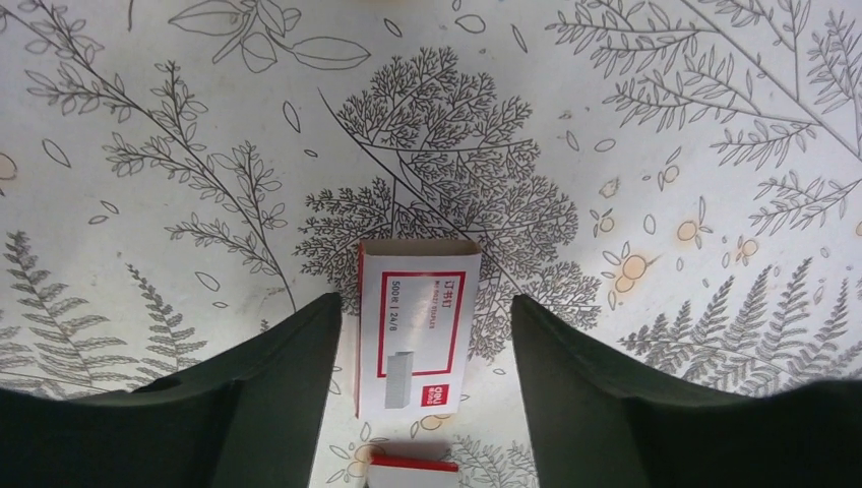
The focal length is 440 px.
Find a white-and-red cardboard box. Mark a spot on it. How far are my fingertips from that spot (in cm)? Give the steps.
Where the fingertips would meet: pixel (426, 304), depth ≈ 14.9 cm
White-and-red cardboard box: pixel (417, 271), depth ≈ 13.6 cm
Ahead = object depth − fingertip depth = 13.6 − 14.9 = -1.3 cm
Right of the fingertips ≈ -0.3 cm
Down from the fingertips ≈ -1.2 cm
Total distance = √(ahead² + right² + down²) = √((-1.3)² + (-0.3)² + (-1.2)²) = 1.8 cm
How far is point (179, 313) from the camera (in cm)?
14.1
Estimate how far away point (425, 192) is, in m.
0.140
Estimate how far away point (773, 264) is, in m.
0.183
